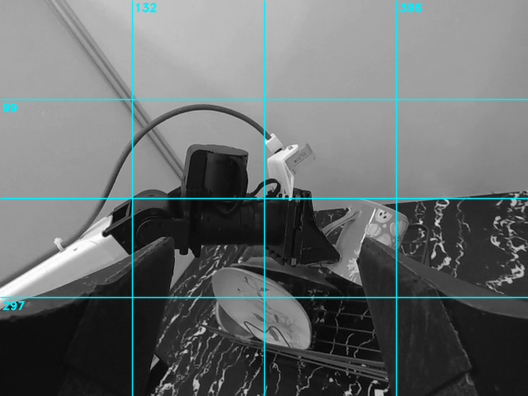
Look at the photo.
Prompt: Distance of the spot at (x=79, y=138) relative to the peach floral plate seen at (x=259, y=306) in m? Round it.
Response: About 0.66 m.

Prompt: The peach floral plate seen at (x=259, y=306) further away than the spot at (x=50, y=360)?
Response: Yes.

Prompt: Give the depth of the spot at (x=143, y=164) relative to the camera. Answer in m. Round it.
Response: About 0.98 m.

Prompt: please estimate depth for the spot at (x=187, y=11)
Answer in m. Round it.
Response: About 0.70 m.

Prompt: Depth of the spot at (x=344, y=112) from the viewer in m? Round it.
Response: About 0.69 m.

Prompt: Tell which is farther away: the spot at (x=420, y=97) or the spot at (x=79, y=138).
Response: The spot at (x=79, y=138).

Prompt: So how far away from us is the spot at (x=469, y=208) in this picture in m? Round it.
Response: About 0.66 m.

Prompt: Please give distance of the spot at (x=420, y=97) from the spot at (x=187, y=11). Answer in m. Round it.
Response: About 0.52 m.

